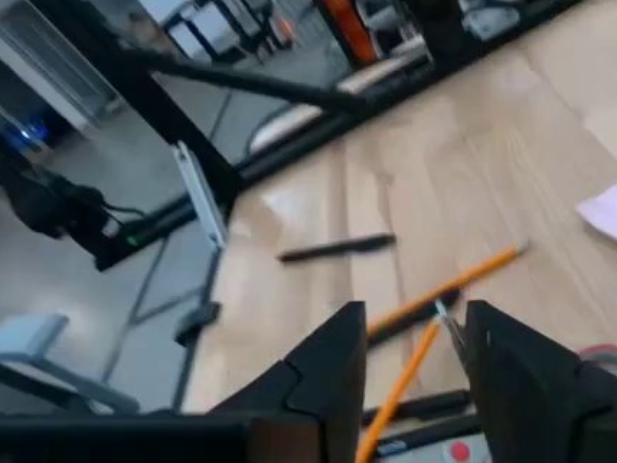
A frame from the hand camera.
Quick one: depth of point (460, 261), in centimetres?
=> Looks like 35.0 centimetres.
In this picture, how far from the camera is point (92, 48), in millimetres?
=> That's 573 millimetres.
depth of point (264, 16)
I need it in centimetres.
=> 427.6 centimetres from the camera.
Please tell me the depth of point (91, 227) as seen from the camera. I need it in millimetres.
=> Around 756 millimetres.
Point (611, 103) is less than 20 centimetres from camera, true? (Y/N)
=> N.
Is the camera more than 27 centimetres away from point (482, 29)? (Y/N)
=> Y.
